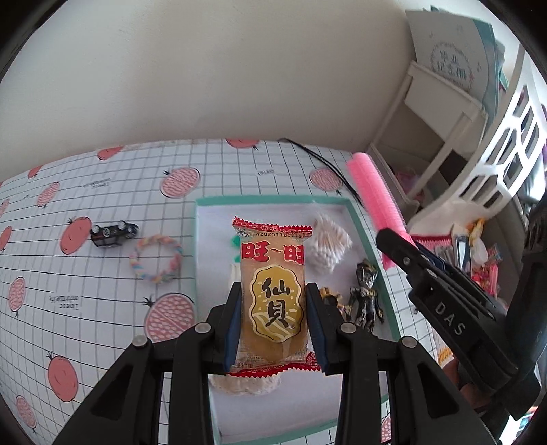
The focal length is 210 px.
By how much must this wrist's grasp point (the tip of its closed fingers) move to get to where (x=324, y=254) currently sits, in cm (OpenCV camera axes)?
(6.3, -1.2, 11.9)

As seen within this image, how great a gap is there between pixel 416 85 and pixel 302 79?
0.27 metres

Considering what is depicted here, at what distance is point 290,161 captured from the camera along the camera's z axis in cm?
38.4

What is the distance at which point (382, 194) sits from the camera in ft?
0.52

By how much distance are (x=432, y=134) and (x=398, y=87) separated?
22.5 centimetres

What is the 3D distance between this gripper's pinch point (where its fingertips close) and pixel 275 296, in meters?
0.02

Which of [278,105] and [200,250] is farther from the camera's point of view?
[278,105]

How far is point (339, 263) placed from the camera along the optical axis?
0.28 m

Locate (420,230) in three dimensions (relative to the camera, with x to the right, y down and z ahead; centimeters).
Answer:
(28.5, -1.0, 33.3)

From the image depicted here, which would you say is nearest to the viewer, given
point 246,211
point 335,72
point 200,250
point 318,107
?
point 200,250

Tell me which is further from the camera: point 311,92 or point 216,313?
point 311,92

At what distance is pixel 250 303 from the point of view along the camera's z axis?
10.6cm

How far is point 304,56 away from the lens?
0.31m

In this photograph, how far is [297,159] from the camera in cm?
39.2

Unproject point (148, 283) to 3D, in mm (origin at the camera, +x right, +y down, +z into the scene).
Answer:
(-149, 58, 217)

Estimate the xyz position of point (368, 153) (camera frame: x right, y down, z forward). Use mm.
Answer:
(270, -230, 518)

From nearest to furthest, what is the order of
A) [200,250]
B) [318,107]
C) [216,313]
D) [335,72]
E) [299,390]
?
[216,313] < [299,390] < [200,250] < [335,72] < [318,107]

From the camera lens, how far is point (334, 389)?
18.8 cm

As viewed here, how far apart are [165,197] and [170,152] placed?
11.5 centimetres

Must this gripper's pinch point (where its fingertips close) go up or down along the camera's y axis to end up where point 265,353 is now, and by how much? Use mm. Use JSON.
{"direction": "down", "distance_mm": 27}

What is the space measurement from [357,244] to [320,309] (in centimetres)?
22.7

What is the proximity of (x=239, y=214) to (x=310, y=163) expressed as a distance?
0.20 m

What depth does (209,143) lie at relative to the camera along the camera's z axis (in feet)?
1.21

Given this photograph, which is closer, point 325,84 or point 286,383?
point 286,383

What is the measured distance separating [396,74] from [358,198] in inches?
13.65

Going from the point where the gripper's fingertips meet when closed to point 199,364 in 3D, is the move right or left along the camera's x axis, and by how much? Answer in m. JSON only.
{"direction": "left", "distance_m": 0.025}

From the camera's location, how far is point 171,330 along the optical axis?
0.640ft
